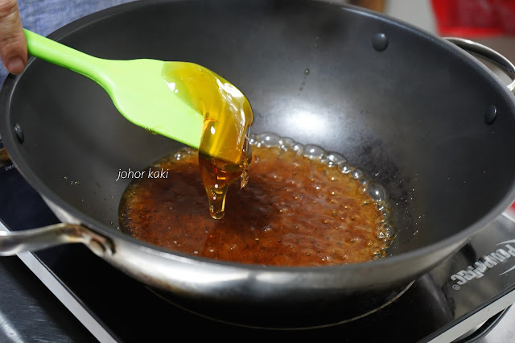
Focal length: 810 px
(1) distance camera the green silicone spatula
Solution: Approximately 21.3 in
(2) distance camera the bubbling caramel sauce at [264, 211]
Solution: Approximately 23.4 in
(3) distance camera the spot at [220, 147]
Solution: Approximately 21.7 in
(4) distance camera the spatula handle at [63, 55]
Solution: Approximately 20.4 in
